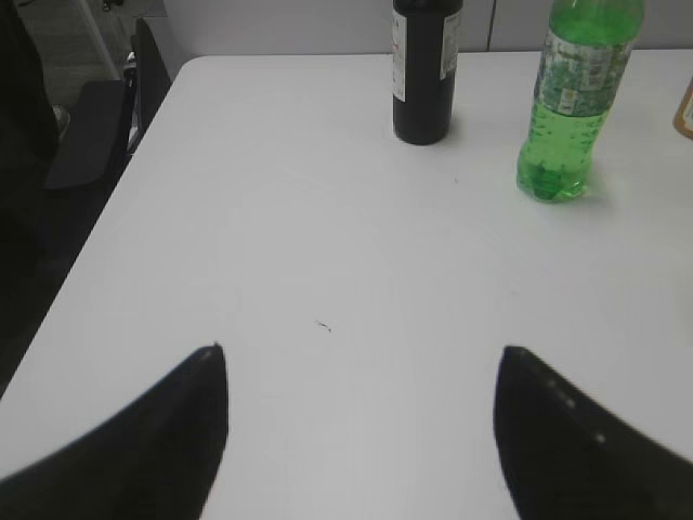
Query: Swinging the camera left or right would put the green bottle at (592, 33) farther from the centre of view. Which is it?
(A) left (B) right
Result: A
Query: Which way must the camera pan, left or right, for the green bottle at (592, 33) to leave the frame without ever passing the middle?
(A) left (B) right
Result: A
